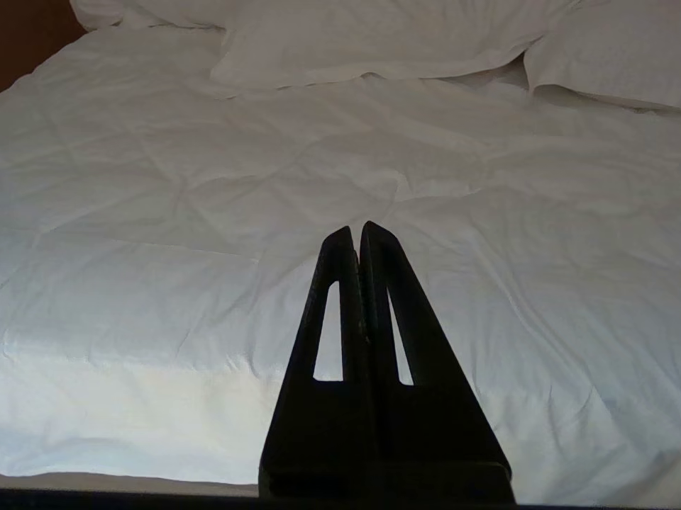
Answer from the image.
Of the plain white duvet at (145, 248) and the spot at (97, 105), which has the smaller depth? plain white duvet at (145, 248)
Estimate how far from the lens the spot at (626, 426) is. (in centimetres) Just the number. 47.4
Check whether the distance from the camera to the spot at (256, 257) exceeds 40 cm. Yes.
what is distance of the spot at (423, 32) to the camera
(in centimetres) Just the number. 91.0
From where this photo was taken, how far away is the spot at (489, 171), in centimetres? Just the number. 71.3
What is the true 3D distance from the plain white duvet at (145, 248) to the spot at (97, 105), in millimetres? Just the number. 445
